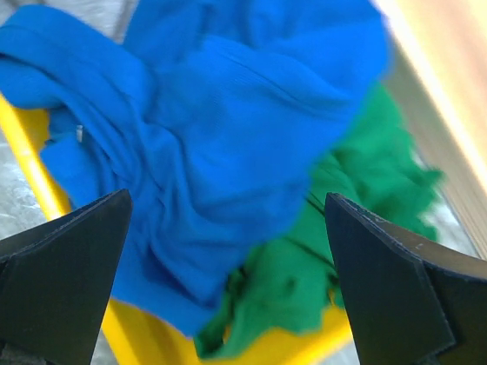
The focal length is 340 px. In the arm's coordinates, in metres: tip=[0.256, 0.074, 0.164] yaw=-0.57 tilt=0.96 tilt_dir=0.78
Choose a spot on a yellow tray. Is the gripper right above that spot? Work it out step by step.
Yellow tray: pixel (140, 339)
Where the gripper would land: (200, 191)
Gap right in the picture: about -0.034 m
Gap up in the picture: about -0.111 m
Picture right, in the arm's axes = (cos(yaw), sin(yaw)) = (cos(-0.57), sin(-0.57)) = (0.842, -0.540)
Picture up, in the arm's axes = (-sin(yaw), cos(yaw)) = (0.540, 0.842)
Move = gap right * picture right + gap up * picture up = -0.034 * (0.842, -0.540) + (-0.111) * (0.540, 0.842) = (-0.089, -0.075) m
New position = tip + move = (0.256, 0.074) + (-0.089, -0.075) = (0.167, -0.001) m
Distance to move = sqrt((-0.089)^2 + (-0.075)^2) = 0.116 m
Lined up (within 0.02 m)? 0.116 >= 0.02, so no
